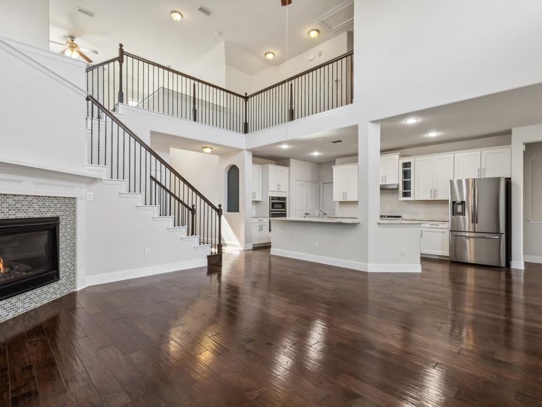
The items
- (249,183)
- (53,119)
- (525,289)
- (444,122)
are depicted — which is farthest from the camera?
(249,183)

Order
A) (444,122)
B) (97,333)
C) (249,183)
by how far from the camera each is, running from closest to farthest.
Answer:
1. (97,333)
2. (444,122)
3. (249,183)

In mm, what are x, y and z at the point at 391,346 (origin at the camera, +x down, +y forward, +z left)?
(1190, 2234, -1004)

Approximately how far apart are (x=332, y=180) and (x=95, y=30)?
26.7 ft

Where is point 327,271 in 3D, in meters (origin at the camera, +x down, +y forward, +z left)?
(1.25, 4.93, -1.03)

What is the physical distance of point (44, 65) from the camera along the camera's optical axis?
3322 millimetres

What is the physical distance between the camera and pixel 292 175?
876cm

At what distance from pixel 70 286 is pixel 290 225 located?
4.20 metres

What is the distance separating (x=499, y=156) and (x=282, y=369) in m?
6.35

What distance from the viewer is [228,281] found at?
13.9 feet

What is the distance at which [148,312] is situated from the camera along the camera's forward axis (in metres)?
2.95

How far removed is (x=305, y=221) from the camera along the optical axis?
19.2 feet

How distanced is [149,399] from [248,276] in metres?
2.96

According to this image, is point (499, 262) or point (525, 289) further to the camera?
point (499, 262)

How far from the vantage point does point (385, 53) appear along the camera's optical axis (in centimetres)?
467

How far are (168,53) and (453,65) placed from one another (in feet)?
26.0

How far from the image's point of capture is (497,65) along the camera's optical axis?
3655mm

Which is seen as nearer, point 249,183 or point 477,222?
point 477,222

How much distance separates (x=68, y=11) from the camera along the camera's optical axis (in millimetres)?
6425

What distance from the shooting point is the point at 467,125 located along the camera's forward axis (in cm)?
514

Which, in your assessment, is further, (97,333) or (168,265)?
(168,265)

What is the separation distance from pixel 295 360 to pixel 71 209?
3483mm

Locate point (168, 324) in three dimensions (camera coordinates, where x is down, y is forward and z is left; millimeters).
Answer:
(1191, 2624, 1007)
